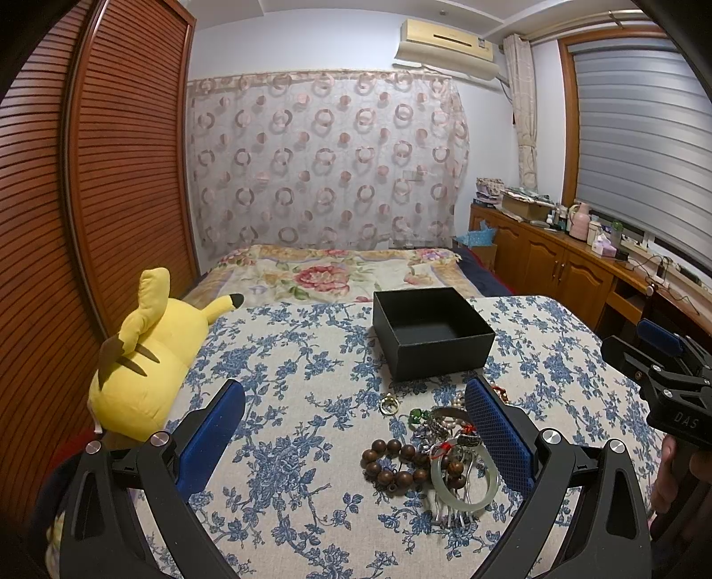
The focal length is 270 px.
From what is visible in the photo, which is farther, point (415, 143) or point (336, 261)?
point (415, 143)

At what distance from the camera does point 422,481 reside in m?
0.194

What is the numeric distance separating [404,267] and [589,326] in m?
1.089

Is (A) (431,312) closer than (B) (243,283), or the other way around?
(A) (431,312)

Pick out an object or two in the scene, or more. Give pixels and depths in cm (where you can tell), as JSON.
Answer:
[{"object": "floral-clothed table", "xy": [285, 446], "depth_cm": 23.3}, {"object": "yellow plush toy", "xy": [147, 356], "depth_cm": 44.5}, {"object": "bed", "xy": [338, 272], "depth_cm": 131.0}, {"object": "wooden wardrobe", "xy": [89, 201]}, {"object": "pale green bangle", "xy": [463, 483]}, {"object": "empty black box", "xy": [432, 336]}]

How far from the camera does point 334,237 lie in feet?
7.206

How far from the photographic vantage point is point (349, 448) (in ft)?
0.770

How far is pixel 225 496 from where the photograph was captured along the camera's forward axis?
0.176 m

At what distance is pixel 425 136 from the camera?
186.3cm

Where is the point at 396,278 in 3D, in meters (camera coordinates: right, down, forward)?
(0.190, -0.118, 1.262)

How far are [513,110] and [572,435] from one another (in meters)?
2.554

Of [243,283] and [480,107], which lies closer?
[243,283]

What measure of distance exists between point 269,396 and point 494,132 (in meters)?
2.624

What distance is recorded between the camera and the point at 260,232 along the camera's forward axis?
2087 millimetres

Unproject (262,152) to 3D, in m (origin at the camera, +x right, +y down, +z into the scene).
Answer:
(-0.720, -1.164, 1.790)

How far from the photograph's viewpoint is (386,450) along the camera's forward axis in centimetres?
23.2

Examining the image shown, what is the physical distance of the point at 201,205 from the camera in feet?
6.208

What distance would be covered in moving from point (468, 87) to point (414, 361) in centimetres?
253.2
